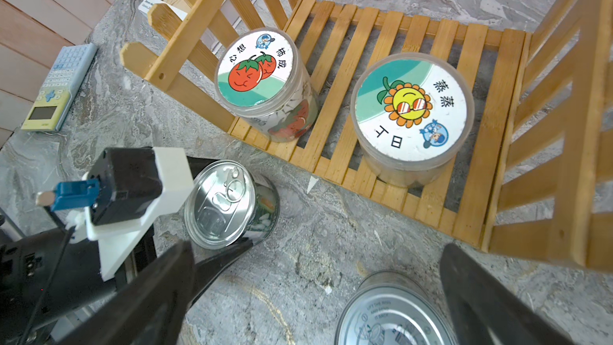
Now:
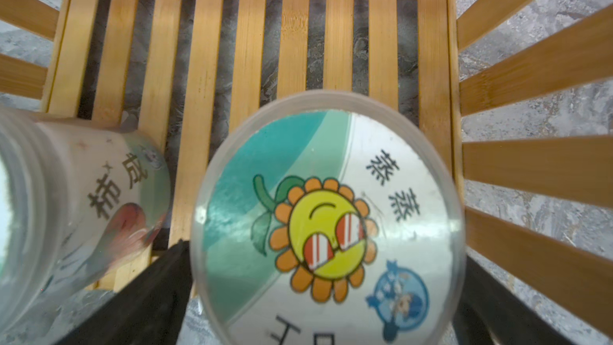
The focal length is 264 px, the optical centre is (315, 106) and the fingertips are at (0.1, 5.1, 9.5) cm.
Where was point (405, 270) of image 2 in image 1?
[440, 124]
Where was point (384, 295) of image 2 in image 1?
[428, 130]
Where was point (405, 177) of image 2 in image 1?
[450, 92]
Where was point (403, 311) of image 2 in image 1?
[435, 138]
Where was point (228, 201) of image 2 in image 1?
[371, 83]
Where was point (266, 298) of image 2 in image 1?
[377, 118]
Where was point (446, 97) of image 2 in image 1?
[504, 112]
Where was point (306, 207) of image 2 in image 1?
[402, 92]
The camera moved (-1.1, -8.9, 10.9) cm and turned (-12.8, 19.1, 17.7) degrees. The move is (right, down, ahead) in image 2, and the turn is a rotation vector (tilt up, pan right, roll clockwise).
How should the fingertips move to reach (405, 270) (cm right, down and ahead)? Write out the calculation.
Match in image 1: (440, 124)
Lens distortion: small
Corrected for the turn = (440, 124) rotated by (12.8, -19.1, -17.7) degrees = (337, 43)
Shift in y = 43 - 270 = -227 px
Pixels from centre = 43 - 106 = -63 px
Depth = (focal length * move down - pixels from centre * move ahead) / shift = (264 * (-8.9) - (-63) * 10.9) / (-227) = (-2349.6 - (-686.7)) / (-227) = -1662.9 / (-227) = 7.3 cm
Right of the camera ~ 2.5 cm
Down from the camera ~ 4.2 cm
Offset = (right, down, depth) - fingertips = (2.5, 4.2, 7.3) - (0.1, 5.1, 9.5) = (2.4, -0.9, -2.2) cm
Would the fingertips close on that exact spot? maybe
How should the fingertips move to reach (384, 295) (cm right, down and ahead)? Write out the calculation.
Match in image 1: (428, 130)
Lens distortion: small
Corrected for the turn = (428, 130) rotated by (12.8, -19.1, -17.7) degrees = (329, 51)
Shift in y = 51 - 295 = -244 px
Pixels from centre = 51 - 106 = -55 px
Depth = (focal length * move down - pixels from centre * move ahead) / shift = (264 * (-8.9) - (-55) * 10.9) / (-244) = (-2349.6 - (-599.5)) / (-244) = -1750.1 / (-244) = 7.2 cm
Right of the camera ~ 1.9 cm
Down from the camera ~ 4.8 cm
Offset = (right, down, depth) - fingertips = (1.9, 4.8, 7.2) - (0.1, 5.1, 9.5) = (1.8, -0.3, -2.3) cm
Would the fingertips close on that exact spot? maybe
